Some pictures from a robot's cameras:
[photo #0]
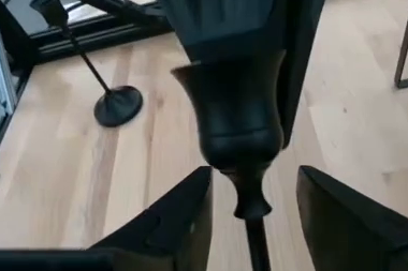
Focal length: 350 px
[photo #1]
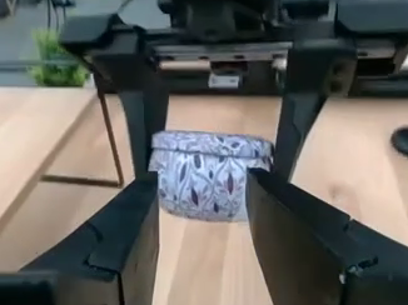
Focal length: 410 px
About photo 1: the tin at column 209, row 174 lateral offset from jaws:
1.1 cm right
